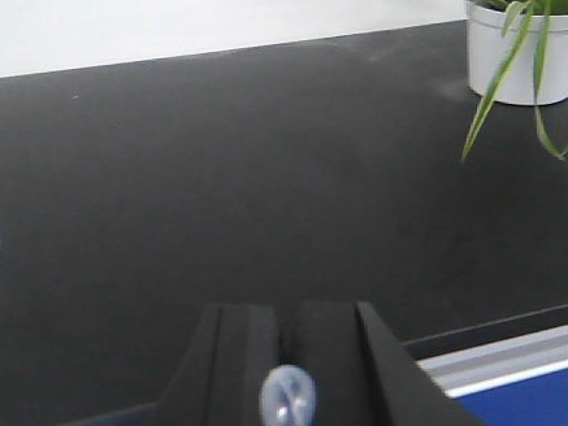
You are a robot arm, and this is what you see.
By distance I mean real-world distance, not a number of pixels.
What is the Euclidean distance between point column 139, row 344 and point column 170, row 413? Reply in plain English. About 433 millimeters apart.
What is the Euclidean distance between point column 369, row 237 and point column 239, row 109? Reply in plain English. About 338 millimeters apart.
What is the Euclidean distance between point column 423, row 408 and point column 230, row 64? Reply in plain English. About 976 millimeters apart.
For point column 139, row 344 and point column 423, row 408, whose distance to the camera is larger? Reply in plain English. That would be point column 139, row 344.
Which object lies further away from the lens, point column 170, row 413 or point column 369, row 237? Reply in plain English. point column 369, row 237
